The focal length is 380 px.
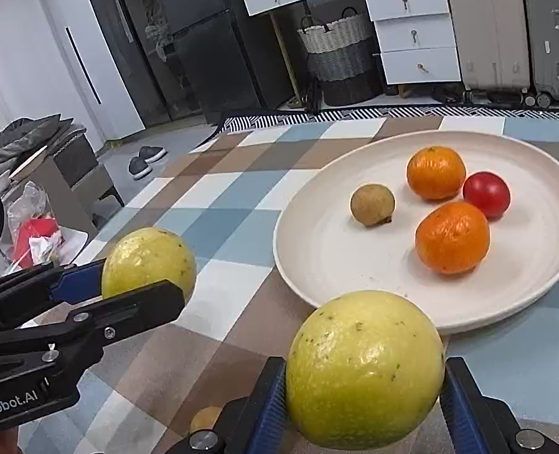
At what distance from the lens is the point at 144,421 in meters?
0.20

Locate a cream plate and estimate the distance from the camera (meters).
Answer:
(322, 267), 0.242 meters

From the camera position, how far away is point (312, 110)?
1907 millimetres

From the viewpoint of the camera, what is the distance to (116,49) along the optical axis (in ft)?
8.25

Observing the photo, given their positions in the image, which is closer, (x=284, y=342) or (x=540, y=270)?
(x=540, y=270)

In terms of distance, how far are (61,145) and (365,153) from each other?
5.676ft

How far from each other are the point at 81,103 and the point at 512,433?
384.1cm

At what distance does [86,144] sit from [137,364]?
5.901ft

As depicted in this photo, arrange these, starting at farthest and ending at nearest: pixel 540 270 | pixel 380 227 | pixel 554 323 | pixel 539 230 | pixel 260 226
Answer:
pixel 260 226 > pixel 380 227 > pixel 539 230 > pixel 540 270 > pixel 554 323

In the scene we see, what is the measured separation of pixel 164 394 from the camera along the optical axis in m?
0.21

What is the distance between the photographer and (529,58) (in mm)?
1165

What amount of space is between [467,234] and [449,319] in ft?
0.15

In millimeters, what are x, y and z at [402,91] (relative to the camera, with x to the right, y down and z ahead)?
(547, -653, 1658)

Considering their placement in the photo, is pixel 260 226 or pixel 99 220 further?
pixel 99 220

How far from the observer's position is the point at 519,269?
17.9 centimetres

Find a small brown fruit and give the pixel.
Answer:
(205, 420)

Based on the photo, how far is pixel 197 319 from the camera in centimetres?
25.7

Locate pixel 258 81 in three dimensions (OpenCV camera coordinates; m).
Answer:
(-0.147, -0.800, 2.011)

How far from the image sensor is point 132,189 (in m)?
2.07
